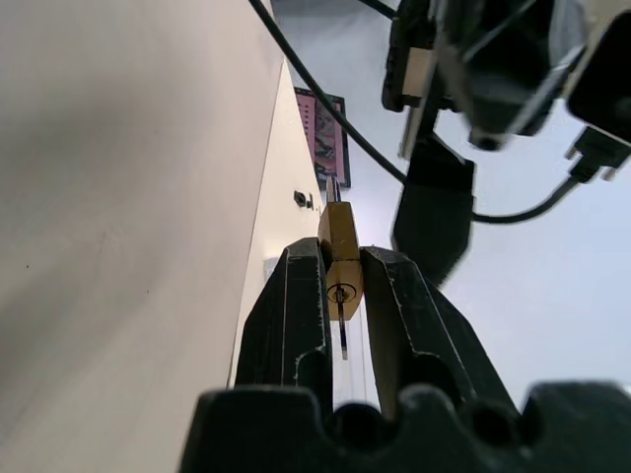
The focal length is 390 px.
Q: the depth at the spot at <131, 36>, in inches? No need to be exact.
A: 9 inches, roughly.
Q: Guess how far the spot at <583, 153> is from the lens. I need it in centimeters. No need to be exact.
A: That's 17 centimeters.
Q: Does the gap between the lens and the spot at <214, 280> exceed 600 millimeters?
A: no
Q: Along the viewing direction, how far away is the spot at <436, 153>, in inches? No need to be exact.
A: Somewhere near 6 inches.
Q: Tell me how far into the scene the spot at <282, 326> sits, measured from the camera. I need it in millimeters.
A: The depth is 64 millimeters.
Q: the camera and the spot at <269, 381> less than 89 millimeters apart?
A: yes
